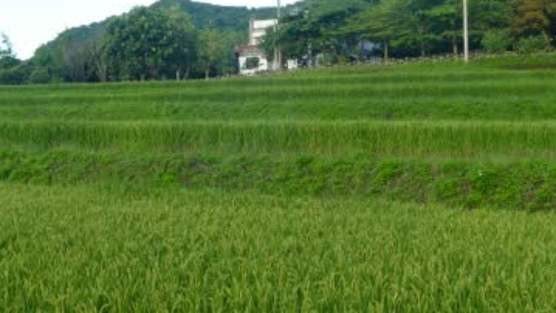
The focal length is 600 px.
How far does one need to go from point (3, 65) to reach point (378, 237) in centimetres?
4914

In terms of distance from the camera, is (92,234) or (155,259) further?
(92,234)

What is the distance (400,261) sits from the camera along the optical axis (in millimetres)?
4122

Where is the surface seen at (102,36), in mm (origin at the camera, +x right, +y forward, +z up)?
(-14264, 47750, 9776)

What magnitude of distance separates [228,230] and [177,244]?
2.88 ft

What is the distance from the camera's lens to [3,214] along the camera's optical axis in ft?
21.1

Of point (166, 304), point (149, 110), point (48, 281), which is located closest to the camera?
point (166, 304)

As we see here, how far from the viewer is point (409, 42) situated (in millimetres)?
37226

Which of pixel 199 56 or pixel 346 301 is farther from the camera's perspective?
pixel 199 56

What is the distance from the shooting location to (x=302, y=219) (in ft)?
20.8

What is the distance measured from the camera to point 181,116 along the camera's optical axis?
17.1 metres

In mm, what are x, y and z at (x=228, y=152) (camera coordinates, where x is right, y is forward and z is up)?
(-992, 11877, 81)

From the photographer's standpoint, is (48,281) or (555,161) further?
(555,161)

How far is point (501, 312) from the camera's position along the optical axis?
283cm

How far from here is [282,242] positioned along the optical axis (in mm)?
4752

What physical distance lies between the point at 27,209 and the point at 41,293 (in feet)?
13.5

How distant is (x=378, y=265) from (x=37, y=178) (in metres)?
9.46

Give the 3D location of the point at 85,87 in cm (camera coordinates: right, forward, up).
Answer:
(-886, 2708, 318)

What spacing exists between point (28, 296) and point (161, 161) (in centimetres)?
822

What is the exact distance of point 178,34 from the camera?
149 feet

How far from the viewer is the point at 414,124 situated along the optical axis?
11.3 metres

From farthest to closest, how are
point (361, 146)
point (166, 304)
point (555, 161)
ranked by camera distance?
point (361, 146) → point (555, 161) → point (166, 304)

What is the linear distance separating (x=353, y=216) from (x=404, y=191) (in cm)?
292
